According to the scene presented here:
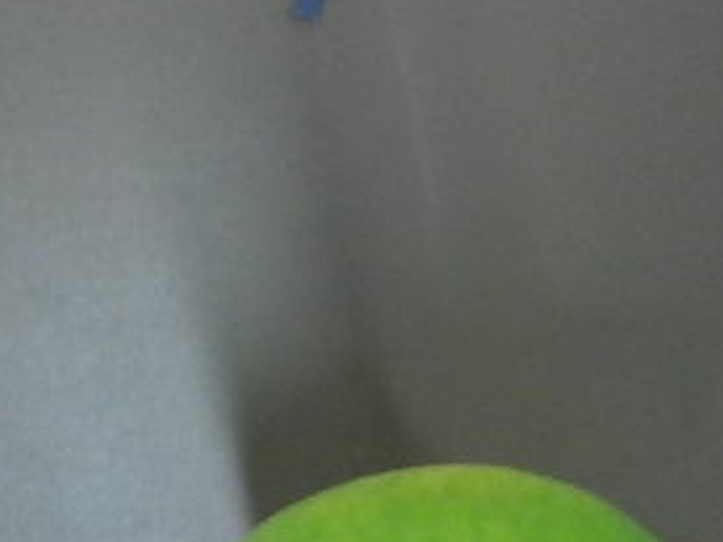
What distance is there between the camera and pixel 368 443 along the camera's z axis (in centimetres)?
17.3

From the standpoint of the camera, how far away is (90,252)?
170 millimetres

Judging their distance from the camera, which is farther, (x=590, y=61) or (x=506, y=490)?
(x=590, y=61)

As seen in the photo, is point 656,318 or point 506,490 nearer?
point 506,490

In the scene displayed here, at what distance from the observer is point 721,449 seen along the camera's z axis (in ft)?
0.555

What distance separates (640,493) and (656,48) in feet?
0.202

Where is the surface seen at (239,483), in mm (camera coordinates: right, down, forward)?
(-18, 31, 175)

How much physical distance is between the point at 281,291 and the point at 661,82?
0.058 metres

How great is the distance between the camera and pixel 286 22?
163 millimetres

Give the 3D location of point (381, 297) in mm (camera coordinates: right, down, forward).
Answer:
(3, 4, 169)

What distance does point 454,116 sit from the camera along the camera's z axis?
0.163 m

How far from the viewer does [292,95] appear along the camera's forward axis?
16.4 cm

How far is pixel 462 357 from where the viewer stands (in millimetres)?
169

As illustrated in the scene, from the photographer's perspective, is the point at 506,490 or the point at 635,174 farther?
the point at 635,174

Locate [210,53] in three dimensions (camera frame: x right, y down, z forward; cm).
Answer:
(-2.0, -2.9, 16.4)

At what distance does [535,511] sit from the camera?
0.398 ft

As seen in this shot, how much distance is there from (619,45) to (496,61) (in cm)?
1.6

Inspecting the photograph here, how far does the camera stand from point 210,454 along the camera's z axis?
0.175m

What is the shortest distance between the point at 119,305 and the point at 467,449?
2.11 inches

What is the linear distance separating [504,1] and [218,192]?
0.046 metres

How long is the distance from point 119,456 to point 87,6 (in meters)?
0.064
